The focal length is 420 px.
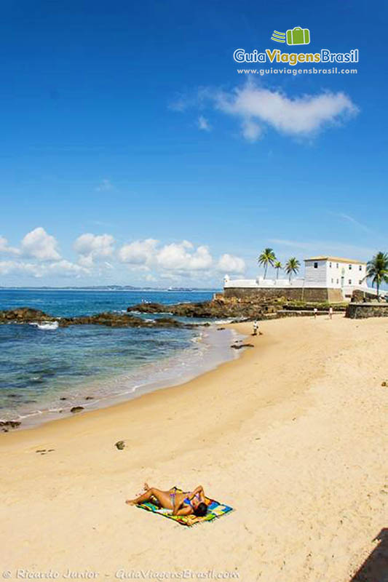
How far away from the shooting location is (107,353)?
2756cm

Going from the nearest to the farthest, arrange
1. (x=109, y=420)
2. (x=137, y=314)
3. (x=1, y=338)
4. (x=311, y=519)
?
(x=311, y=519)
(x=109, y=420)
(x=1, y=338)
(x=137, y=314)

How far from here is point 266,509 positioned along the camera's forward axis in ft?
22.9

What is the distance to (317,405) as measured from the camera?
1278 cm

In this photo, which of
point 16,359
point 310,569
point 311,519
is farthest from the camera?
point 16,359

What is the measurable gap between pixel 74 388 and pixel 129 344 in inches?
553

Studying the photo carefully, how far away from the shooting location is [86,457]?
33.0 ft

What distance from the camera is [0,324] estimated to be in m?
47.2

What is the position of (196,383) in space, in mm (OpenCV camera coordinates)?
(132, 4180, 18891)

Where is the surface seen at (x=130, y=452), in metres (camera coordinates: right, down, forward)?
(-1.56, 3.99, 10.24)

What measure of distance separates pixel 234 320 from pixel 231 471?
1749 inches

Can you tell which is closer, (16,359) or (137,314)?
(16,359)

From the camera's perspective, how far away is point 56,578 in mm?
5512

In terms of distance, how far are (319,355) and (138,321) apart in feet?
98.6

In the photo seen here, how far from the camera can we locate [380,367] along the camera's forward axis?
17.1m

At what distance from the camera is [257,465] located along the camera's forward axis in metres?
8.73

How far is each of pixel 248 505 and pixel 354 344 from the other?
762 inches

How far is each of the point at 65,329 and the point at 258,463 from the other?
38.1 metres

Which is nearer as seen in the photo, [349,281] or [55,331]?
[55,331]

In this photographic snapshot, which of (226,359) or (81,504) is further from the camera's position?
(226,359)

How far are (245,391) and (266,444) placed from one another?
20.4 ft

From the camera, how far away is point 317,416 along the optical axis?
1172 cm

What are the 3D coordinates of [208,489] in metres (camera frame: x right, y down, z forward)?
(0.27, 3.72, 7.80)
